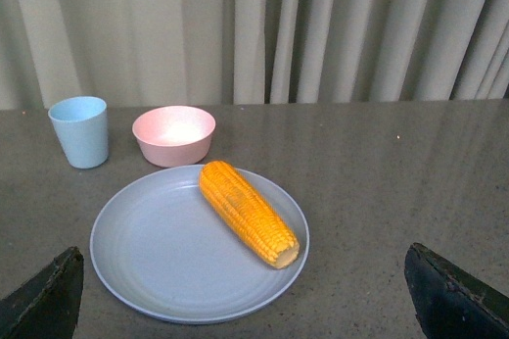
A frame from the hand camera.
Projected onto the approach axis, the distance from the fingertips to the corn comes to 10.3 inches.
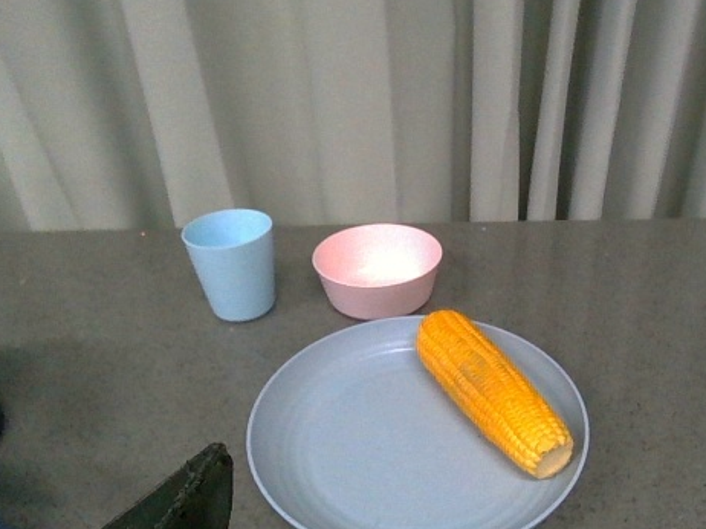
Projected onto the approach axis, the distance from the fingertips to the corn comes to 10.4 inches.
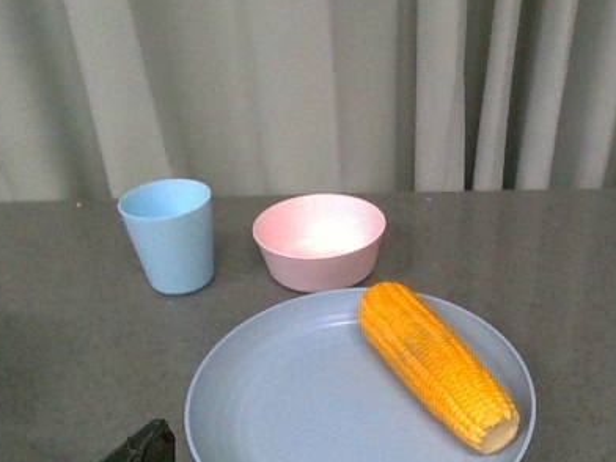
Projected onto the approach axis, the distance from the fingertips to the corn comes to 10.5 inches.
